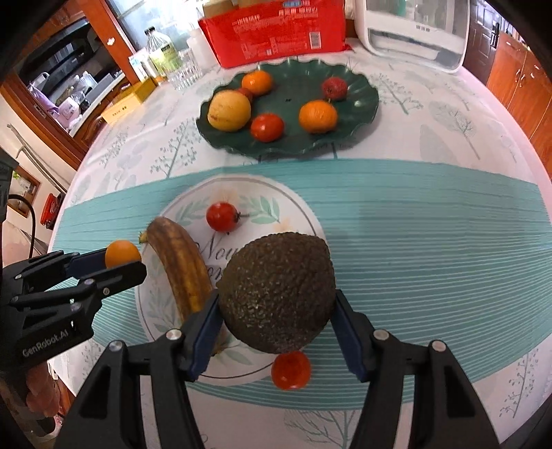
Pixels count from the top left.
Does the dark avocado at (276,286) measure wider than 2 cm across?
Yes
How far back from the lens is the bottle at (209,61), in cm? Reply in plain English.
The estimated depth of the bottle at (209,61) from the camera is 41.6 cm.
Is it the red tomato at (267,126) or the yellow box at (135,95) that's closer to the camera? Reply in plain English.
The red tomato at (267,126) and the yellow box at (135,95) differ in depth, and the closer of them is the red tomato.
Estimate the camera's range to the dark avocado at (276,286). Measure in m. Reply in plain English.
The distance from the camera to the dark avocado at (276,286) is 0.088 m.
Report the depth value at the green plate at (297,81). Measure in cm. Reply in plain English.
From the lens, the green plate at (297,81) is about 25.8 cm away.
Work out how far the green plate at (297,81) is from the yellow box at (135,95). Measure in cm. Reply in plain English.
The distance separating the green plate at (297,81) and the yellow box at (135,95) is roughly 46.1 cm.
